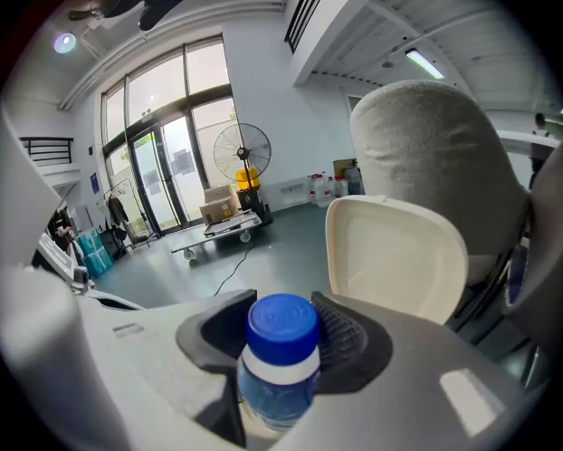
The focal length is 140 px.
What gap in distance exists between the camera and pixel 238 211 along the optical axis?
2776 millimetres

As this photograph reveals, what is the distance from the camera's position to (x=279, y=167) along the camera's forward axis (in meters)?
2.439

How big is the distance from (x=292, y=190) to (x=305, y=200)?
0.318 meters

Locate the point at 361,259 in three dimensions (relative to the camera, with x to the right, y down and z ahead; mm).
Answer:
(114, 49, 176)

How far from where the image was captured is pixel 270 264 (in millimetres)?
1105

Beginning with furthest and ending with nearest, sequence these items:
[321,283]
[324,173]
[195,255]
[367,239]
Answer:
[324,173]
[195,255]
[321,283]
[367,239]

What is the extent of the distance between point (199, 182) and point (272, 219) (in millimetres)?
1812

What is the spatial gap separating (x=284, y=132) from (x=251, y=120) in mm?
658

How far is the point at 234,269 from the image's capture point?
112.8cm

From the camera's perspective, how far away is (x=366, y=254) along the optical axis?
165 mm

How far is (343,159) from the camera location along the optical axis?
2.662 m

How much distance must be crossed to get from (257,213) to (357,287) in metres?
2.203

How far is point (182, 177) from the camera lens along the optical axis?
2.420m

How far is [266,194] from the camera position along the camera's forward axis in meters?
2.479

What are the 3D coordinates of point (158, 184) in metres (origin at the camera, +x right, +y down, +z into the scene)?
(-2.689, -0.889, 2.343)

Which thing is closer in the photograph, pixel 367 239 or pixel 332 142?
pixel 367 239

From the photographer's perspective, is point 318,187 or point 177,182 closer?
point 318,187

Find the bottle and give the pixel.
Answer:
(281, 355)

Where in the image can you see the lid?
(396, 255)
